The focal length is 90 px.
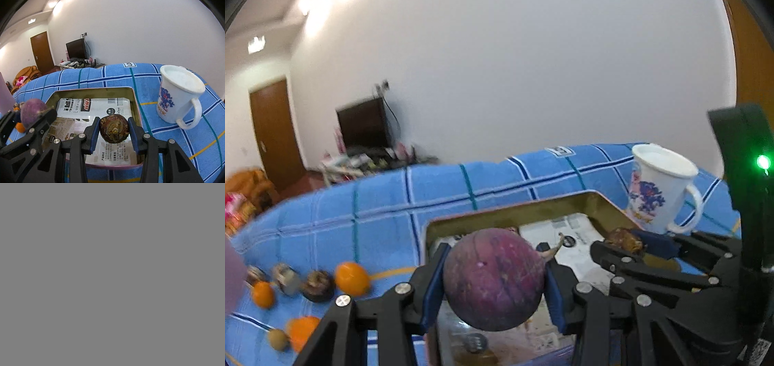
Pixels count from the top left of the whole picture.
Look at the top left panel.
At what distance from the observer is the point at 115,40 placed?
107.9 cm

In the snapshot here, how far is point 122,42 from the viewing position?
105.1cm

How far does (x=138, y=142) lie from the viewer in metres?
0.070

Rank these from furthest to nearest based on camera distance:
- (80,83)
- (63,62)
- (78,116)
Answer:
1. (63,62)
2. (80,83)
3. (78,116)

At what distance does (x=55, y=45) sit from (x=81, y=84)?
3582 mm

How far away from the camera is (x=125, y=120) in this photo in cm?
10.8

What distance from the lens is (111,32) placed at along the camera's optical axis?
103.3 cm

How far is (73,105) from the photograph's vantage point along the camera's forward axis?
0.683 ft

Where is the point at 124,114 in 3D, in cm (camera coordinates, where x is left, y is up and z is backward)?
(-2.4, -3.7, -18.5)

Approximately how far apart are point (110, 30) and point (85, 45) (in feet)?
2.309

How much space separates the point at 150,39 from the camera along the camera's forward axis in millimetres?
795

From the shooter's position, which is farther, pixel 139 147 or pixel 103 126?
pixel 103 126

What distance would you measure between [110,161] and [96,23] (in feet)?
5.430

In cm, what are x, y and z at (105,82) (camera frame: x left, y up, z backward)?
(2.1, 4.0, -22.9)

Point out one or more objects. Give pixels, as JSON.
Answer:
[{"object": "paper-lined tin", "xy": [135, 107]}]

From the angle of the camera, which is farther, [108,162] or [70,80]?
[70,80]

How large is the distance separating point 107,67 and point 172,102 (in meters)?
0.198

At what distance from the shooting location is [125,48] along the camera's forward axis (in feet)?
3.521
